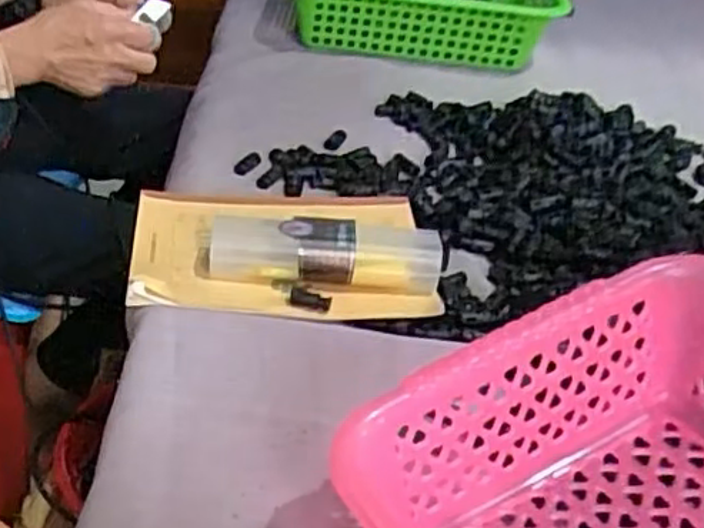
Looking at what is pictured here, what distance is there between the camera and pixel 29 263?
0.821 m

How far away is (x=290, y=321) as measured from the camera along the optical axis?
1.787ft

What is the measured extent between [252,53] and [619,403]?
0.642 metres

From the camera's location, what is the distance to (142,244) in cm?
58.7

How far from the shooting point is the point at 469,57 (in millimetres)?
969

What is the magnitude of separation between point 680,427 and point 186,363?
0.262 m

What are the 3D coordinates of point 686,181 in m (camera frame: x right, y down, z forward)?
(0.283, -0.069, 0.810)

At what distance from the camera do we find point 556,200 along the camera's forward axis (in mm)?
691

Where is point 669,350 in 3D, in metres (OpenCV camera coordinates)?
(0.152, 0.044, 0.453)

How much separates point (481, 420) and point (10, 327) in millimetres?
572

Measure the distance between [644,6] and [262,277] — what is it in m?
0.830

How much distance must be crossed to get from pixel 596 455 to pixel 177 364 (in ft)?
0.749

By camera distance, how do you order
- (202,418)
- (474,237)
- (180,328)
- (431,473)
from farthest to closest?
1. (474,237)
2. (180,328)
3. (202,418)
4. (431,473)

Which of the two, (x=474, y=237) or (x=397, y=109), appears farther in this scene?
(x=397, y=109)

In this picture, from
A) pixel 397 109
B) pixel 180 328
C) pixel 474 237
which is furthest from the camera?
pixel 397 109

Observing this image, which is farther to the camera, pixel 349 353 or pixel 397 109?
pixel 397 109

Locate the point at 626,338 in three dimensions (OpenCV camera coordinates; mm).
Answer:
(127, 37, 435)

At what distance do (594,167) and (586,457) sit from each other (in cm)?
35.8

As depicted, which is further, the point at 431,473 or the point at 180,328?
the point at 180,328

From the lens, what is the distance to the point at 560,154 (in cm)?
75.8

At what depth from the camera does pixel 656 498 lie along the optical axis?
1.384 feet

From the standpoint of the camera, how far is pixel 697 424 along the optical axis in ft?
1.484

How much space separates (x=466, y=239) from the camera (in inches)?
26.26
